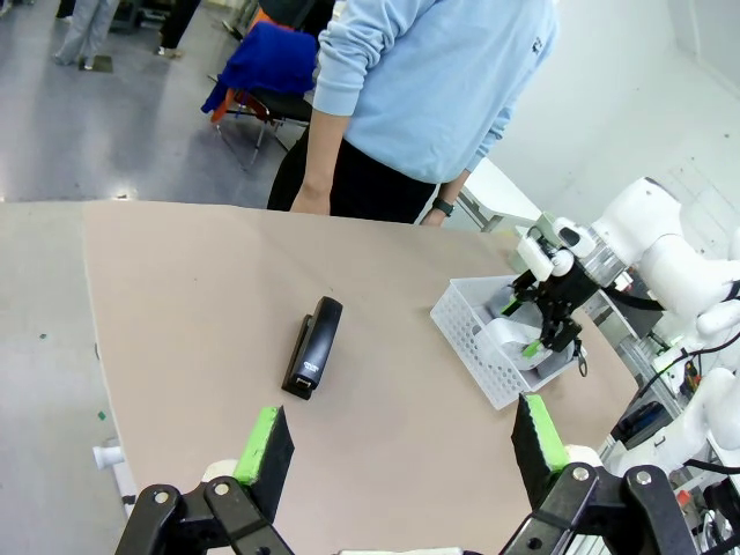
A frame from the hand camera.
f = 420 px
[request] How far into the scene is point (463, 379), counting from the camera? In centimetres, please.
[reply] About 60.9 centimetres.
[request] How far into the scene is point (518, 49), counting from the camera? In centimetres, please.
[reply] About 72.5 centimetres.
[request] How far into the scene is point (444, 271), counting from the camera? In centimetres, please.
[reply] About 81.9 centimetres.
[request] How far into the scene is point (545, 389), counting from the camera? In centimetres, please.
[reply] About 71.2 centimetres.
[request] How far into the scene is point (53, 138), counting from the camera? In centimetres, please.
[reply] About 158.0 centimetres.
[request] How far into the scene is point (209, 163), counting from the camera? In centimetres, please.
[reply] About 217.3 centimetres.
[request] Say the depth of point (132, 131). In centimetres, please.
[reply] About 197.5 centimetres.
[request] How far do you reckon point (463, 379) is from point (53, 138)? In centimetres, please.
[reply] About 216.2 centimetres.
